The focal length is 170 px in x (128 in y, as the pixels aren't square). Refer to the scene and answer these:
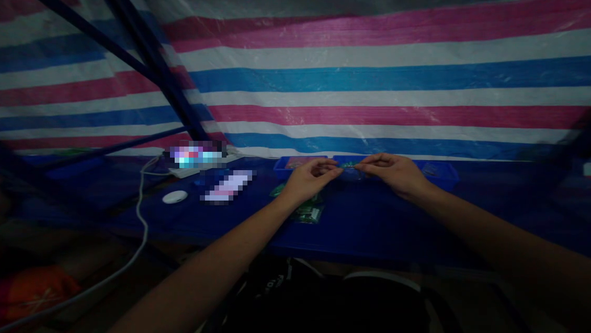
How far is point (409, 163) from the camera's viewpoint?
291 mm

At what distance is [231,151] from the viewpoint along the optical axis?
0.668 meters

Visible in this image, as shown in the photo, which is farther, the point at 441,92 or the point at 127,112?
the point at 127,112

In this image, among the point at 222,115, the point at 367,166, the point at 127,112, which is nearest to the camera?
the point at 367,166

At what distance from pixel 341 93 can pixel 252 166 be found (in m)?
0.480

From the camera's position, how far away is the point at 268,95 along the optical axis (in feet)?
1.733

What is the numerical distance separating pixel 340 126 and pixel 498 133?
45.9cm

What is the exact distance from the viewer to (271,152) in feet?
2.262

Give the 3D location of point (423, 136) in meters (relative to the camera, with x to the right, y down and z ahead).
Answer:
(0.408, -0.128, 0.493)

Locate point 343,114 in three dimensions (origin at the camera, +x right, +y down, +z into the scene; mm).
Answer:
(150, -217, 515)

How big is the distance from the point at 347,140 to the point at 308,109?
7.26 inches

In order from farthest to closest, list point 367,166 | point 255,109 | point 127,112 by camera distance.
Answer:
point 127,112
point 255,109
point 367,166

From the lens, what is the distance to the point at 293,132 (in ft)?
1.914

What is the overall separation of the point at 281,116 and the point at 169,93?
379 millimetres

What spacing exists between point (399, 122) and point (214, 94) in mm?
600

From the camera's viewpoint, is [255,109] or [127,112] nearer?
[255,109]

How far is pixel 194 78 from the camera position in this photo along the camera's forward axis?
0.552 meters

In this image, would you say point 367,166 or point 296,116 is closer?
point 367,166

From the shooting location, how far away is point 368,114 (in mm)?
500

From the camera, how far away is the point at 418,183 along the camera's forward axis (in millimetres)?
257

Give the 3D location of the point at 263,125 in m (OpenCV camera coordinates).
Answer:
(-0.112, -0.194, 0.629)

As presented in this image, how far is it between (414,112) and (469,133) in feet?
0.616

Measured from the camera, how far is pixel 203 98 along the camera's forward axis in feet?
1.944
